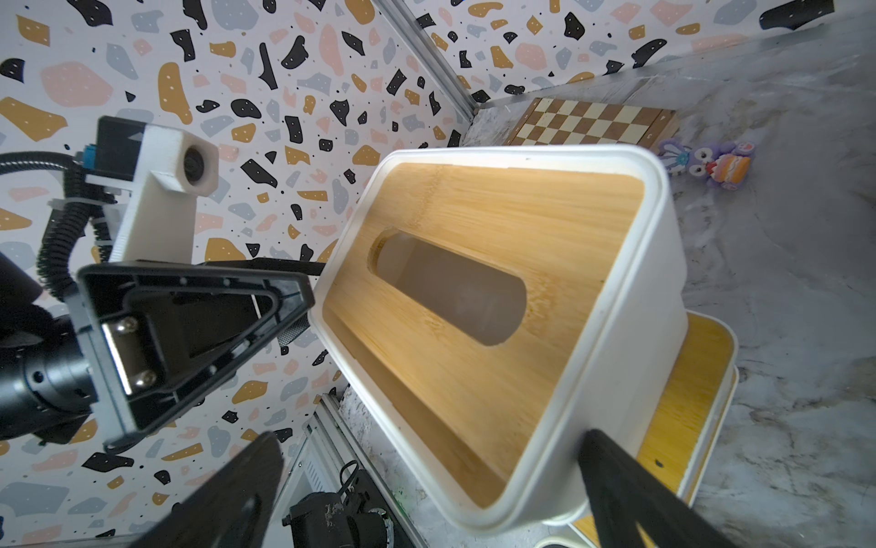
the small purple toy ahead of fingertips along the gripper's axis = 27.9 centimetres
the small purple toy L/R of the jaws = Right
